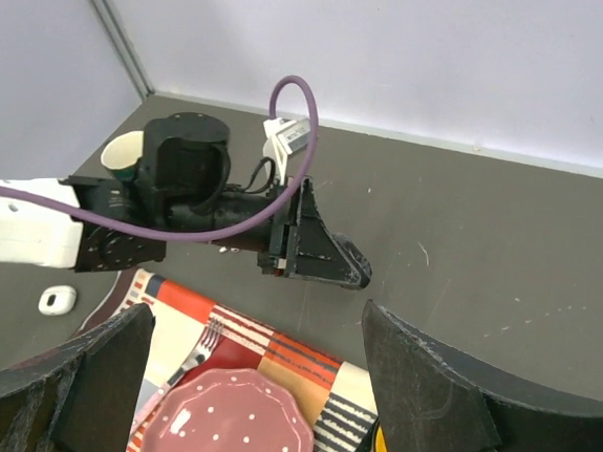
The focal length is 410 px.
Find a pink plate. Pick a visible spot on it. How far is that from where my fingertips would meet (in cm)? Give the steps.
Where the fingertips would meet: at (256, 310), depth ≈ 14.9 cm
Pink plate: at (229, 437), depth ≈ 45.4 cm
Ahead = object depth - fingertip depth = 45.4 - 14.9 = 30.5 cm
Right of the fingertips ≈ -3.9 cm
Down from the fingertips ≈ 18.3 cm
Distance = √(ahead² + right² + down²) = √(30.5² + (-3.9)² + 18.3²) = 35.8 cm
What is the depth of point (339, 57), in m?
0.66
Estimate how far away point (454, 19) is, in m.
0.53
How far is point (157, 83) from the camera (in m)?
0.94
